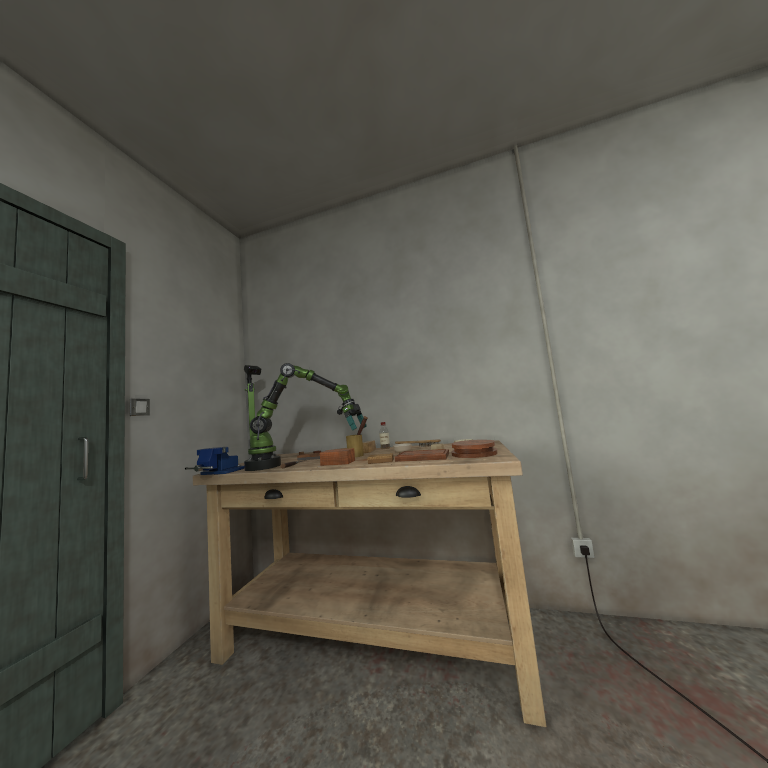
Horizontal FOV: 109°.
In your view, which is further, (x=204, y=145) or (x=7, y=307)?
(x=204, y=145)

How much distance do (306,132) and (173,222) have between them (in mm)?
973

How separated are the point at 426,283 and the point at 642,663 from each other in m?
2.025

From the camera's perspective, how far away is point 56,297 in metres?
1.094

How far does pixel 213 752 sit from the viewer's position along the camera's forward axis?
3.072 feet

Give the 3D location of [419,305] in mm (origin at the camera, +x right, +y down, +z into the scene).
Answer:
(226, -500, 1744)

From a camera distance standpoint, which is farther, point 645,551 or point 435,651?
point 645,551

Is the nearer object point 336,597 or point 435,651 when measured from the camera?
point 435,651

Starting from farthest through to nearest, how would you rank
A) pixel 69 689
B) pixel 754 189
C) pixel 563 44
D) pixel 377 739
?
pixel 754 189 > pixel 563 44 > pixel 69 689 > pixel 377 739

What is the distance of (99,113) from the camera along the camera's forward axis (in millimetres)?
1272

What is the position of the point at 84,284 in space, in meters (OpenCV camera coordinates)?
(-1.313, -0.436, 1.199)

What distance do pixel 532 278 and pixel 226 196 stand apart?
1997mm

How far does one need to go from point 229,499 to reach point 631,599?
2026 millimetres

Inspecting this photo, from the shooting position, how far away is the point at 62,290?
1.114 m

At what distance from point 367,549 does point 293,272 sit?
1977mm

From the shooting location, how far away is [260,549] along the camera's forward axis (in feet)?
6.328

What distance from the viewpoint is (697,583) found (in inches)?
49.94

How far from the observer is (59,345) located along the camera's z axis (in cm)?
110.0

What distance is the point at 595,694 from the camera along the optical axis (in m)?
1.000

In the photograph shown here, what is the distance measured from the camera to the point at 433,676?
1127 millimetres

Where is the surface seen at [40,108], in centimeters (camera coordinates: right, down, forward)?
(-146.0, -117.1, 116.3)

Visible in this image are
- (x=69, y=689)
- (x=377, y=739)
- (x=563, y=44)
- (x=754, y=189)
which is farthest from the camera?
(x=754, y=189)

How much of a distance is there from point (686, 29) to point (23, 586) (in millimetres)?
3384
